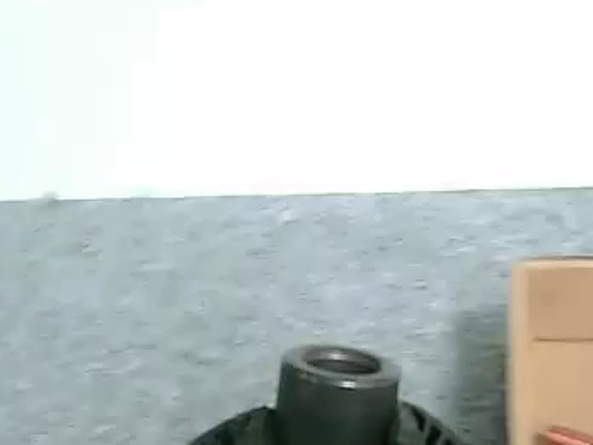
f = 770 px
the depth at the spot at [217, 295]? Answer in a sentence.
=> Measured from the camera, the spot at [217, 295] is 38.5 cm away.
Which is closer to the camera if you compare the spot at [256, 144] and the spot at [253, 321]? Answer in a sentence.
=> The nearer to the camera, of the spot at [256, 144] and the spot at [253, 321], is the spot at [253, 321].
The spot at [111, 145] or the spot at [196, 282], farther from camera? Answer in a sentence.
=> Looking at the spot at [111, 145] and the spot at [196, 282], the one further back is the spot at [111, 145].
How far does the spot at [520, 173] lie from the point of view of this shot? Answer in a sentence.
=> The range from the camera to the spot at [520, 173] is 45.1 cm.
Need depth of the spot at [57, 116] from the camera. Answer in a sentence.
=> Seen from the camera, the spot at [57, 116] lies at a depth of 47.7 cm.
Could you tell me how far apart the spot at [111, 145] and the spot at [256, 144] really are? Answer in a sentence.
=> The Euclidean distance from the spot at [111, 145] to the spot at [256, 144] measures 8.8 cm.
